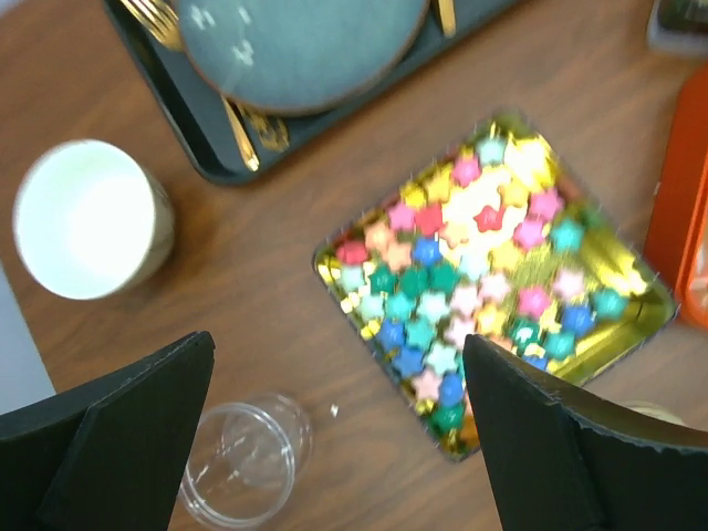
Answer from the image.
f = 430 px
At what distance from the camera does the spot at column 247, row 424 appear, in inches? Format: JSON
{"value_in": 13.7}
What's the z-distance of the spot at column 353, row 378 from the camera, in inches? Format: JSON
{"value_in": 13.3}
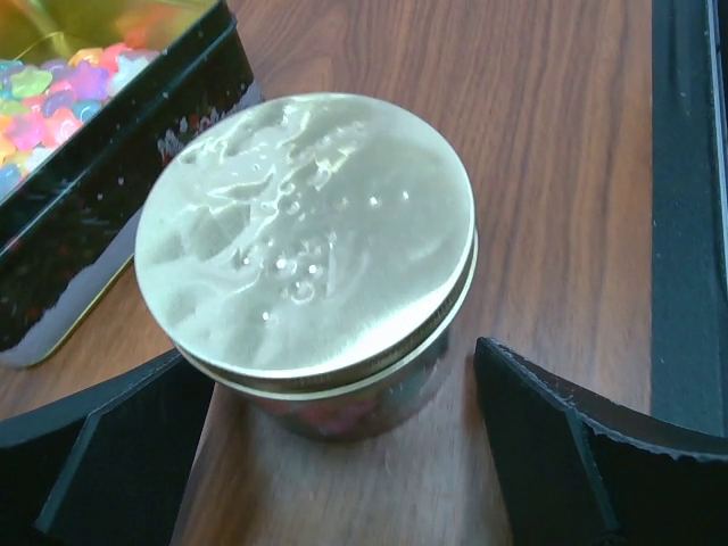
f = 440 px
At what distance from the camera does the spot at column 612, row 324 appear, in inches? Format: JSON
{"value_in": 6.1}
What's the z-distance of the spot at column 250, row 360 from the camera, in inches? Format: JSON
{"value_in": 3.4}
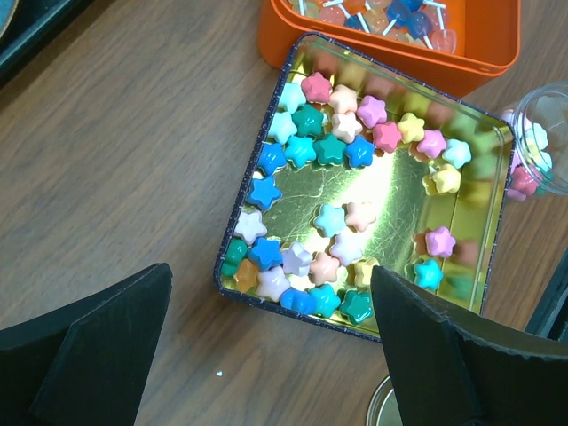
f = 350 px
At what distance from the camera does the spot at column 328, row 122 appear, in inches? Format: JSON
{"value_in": 10.1}
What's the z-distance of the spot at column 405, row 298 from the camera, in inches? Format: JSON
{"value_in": 4.3}
